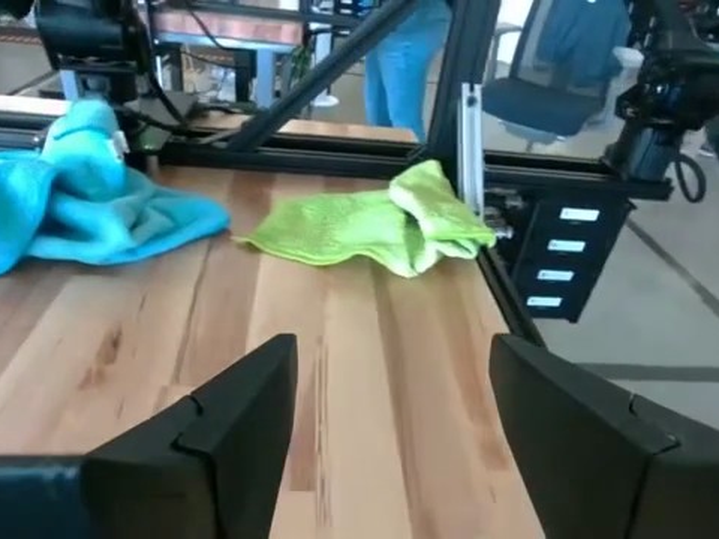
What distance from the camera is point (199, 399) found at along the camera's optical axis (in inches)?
2.83

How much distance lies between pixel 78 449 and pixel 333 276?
208 millimetres

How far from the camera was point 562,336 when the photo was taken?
1767mm

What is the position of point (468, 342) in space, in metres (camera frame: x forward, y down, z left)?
(0.338, 0.051, -0.076)

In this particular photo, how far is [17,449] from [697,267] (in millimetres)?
2717

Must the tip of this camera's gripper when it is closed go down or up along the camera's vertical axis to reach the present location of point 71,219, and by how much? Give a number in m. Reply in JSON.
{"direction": "up", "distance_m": 0.057}

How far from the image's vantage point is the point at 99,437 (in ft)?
0.811

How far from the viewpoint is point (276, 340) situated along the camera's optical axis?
0.100 m

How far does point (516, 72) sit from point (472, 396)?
233.4cm

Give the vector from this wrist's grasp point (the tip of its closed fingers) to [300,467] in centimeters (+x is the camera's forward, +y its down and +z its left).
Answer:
(13.7, 8.1, 4.0)

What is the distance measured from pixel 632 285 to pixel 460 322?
207.3 cm

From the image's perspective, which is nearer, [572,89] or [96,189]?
[96,189]

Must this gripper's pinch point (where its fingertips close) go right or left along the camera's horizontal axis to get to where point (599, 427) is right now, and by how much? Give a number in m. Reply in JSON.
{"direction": "right", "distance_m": 0.024}

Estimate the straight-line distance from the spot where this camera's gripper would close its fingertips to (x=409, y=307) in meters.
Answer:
0.256

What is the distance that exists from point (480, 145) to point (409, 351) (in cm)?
25.2

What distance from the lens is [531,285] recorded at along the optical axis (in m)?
0.627

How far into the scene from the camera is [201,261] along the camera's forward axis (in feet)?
1.263

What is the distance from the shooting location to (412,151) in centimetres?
55.4

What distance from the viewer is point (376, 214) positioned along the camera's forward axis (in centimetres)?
42.5

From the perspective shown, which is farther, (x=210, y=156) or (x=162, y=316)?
(x=210, y=156)

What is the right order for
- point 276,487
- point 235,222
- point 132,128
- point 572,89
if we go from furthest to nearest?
point 572,89 > point 132,128 > point 235,222 > point 276,487

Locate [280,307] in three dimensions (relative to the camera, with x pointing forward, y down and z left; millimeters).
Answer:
(348, 27, 57)

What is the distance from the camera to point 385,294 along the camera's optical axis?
37.5 cm

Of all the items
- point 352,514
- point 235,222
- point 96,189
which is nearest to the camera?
point 352,514

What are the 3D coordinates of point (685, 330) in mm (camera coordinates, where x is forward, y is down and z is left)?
(1873, 236, -1266)

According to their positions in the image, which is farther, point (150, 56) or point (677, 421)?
point (150, 56)

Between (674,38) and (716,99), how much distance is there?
7.8cm
